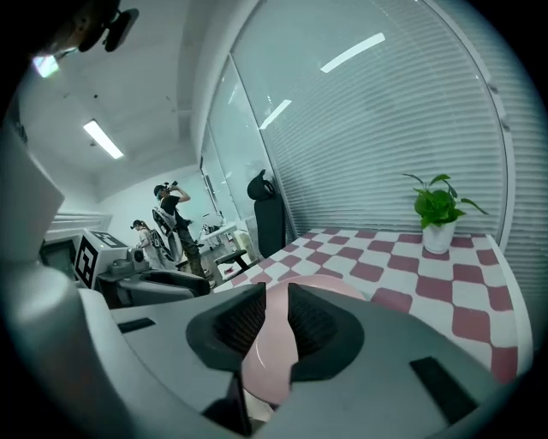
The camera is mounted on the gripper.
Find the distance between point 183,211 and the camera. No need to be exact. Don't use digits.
three hundred ten centimetres
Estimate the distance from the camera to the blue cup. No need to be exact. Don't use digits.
not in frame
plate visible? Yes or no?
yes
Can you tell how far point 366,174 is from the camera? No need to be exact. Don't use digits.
forty-four centimetres
